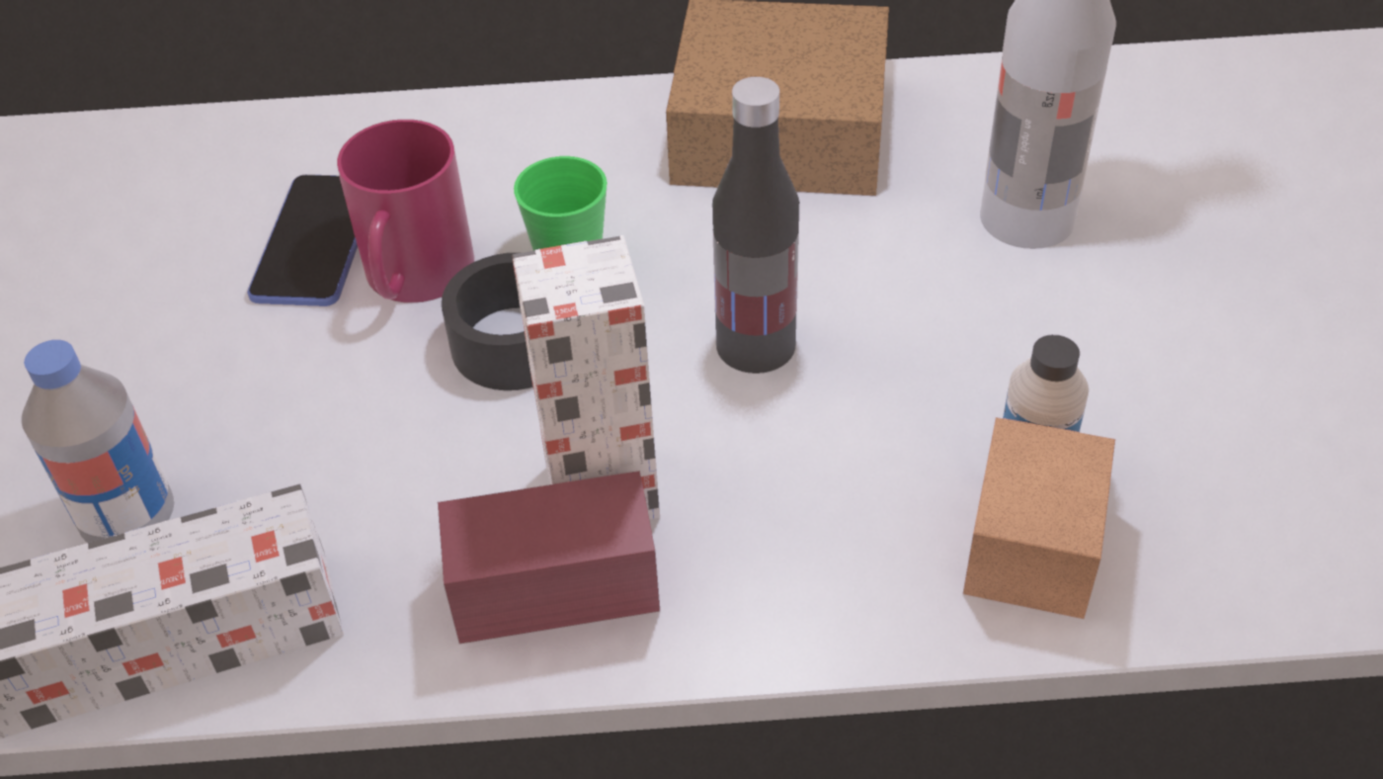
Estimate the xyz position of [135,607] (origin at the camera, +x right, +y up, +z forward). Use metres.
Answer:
(-0.331, -0.130, 0.902)

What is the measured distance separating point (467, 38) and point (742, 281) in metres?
1.867

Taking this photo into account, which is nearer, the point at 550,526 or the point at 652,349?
the point at 550,526

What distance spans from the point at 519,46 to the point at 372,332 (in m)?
1.693

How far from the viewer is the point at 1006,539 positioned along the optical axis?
0.926m

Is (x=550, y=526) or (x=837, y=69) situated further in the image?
(x=837, y=69)

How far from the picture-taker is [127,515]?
39.55 inches

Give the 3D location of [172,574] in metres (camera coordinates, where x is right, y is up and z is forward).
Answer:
(-0.314, -0.112, 0.918)

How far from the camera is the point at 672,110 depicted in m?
1.207

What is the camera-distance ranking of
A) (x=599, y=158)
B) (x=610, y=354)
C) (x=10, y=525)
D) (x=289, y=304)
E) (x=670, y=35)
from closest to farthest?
1. (x=610, y=354)
2. (x=10, y=525)
3. (x=289, y=304)
4. (x=599, y=158)
5. (x=670, y=35)

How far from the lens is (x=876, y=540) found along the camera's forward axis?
3.312ft

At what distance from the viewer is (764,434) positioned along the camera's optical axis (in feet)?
3.528

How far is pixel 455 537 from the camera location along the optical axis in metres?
0.939

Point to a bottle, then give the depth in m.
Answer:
[756,238], 1.018 m

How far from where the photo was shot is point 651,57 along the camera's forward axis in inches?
106.77

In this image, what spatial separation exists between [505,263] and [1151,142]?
1.835ft

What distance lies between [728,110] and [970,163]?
0.712 ft

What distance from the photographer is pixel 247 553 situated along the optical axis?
92.7cm
